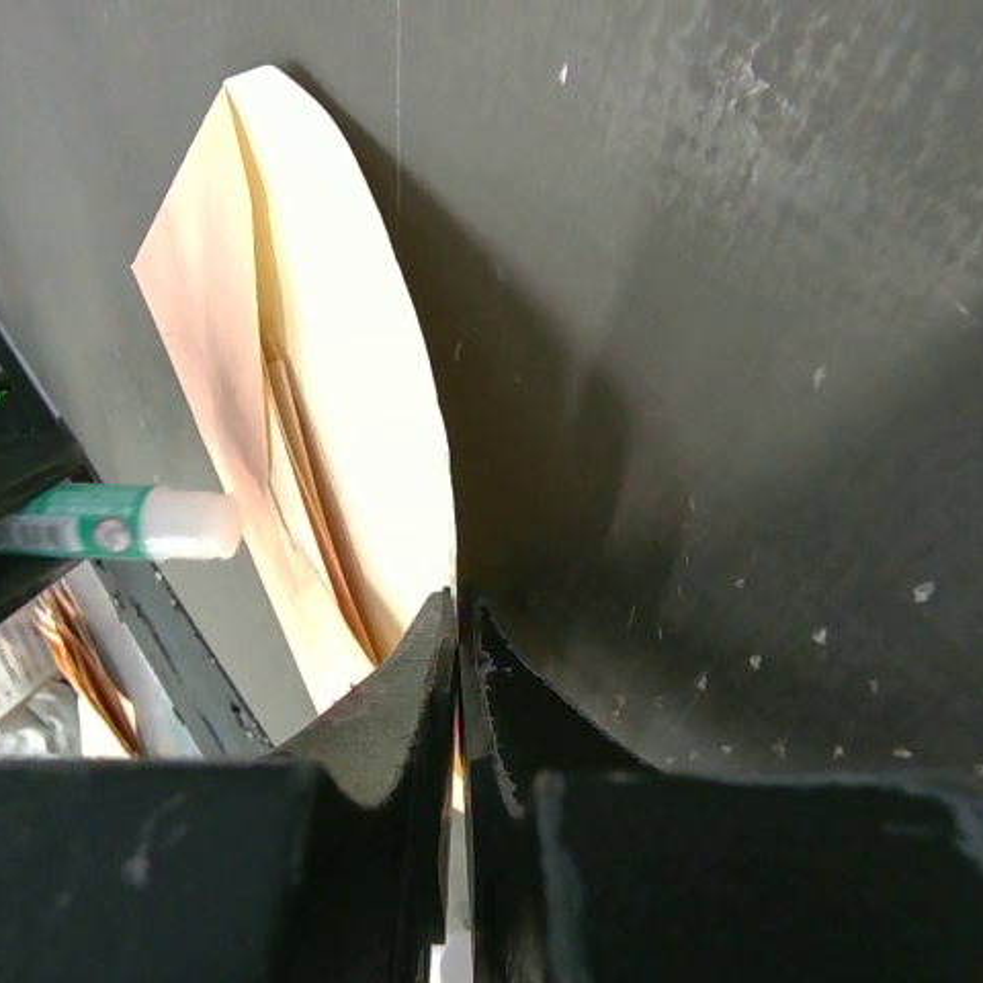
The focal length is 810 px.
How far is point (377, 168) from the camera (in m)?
0.131
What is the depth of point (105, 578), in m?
0.481
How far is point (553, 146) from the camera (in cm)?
10.0
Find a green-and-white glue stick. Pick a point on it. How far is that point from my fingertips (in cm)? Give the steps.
Where the fingertips would meet: pixel (461, 607), depth: about 14.9 cm
Green-and-white glue stick: pixel (74, 521), depth: about 20.3 cm
Forward = object depth - fingertip depth = 20.3 - 14.9 = 5.4 cm
Right of the fingertips: about -10.0 cm
Down from the fingertips: about -1.4 cm
Total distance = sqrt(forward^2 + right^2 + down^2) = sqrt(5.4^2 + (-10.0)^2 + (-1.4)^2) = 11.5 cm
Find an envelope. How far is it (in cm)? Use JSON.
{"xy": [269, 277], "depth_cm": 17.1}
